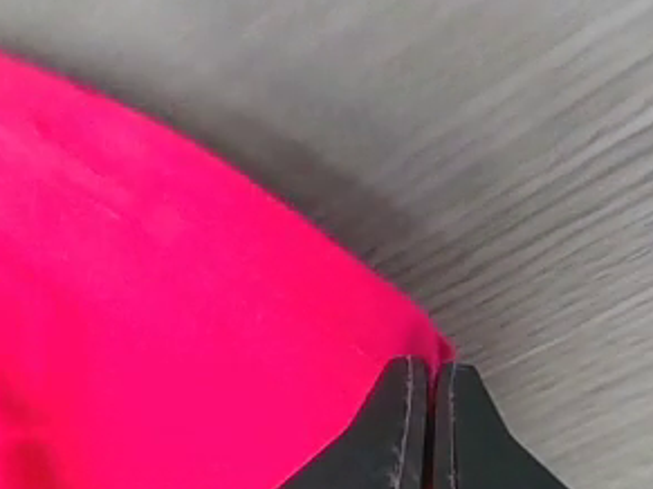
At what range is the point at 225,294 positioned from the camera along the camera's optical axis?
19.0 centimetres

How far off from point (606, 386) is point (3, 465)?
142 millimetres

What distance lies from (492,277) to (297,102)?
5.4cm

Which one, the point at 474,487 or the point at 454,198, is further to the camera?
the point at 454,198

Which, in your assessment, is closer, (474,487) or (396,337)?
(474,487)

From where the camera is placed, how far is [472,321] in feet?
0.585

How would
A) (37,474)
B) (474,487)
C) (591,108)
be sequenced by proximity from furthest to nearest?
(37,474), (591,108), (474,487)

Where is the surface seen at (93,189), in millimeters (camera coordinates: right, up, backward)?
(-49, 12, -197)

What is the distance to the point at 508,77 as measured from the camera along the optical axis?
0.169 metres

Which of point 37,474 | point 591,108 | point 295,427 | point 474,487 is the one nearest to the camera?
point 474,487

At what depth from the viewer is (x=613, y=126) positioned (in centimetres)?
16.3

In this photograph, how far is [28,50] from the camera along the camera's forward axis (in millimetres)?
207

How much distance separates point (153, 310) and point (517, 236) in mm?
81

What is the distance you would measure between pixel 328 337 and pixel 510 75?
6.5cm

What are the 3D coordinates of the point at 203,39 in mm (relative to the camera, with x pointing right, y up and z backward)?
(-25, 43, -191)

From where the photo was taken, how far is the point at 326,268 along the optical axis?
0.181 meters

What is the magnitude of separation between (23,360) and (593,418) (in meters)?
0.130

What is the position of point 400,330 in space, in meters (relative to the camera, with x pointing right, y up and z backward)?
(0.015, -0.018, -0.178)

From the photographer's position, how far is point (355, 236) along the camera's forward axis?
0.185 m

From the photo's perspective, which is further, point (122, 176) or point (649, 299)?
point (122, 176)

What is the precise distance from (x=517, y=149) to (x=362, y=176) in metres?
0.033

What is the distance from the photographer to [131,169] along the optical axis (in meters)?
0.192

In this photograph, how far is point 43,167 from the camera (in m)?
0.200
